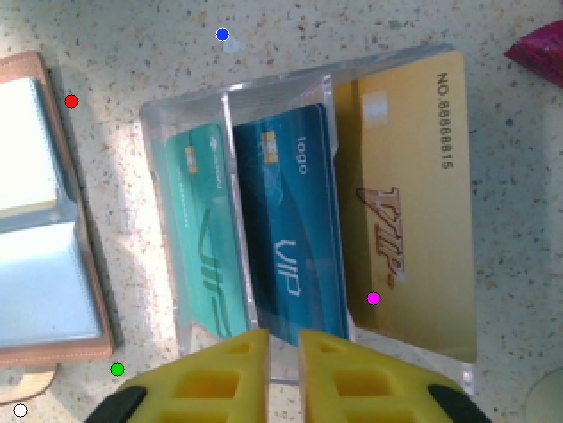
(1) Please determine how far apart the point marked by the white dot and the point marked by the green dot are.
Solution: 73 mm
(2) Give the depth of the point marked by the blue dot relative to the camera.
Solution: 163 mm
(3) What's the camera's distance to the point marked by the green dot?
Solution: 200 mm
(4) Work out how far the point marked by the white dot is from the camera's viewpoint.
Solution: 215 mm
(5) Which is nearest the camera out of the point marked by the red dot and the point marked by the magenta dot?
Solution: The point marked by the magenta dot
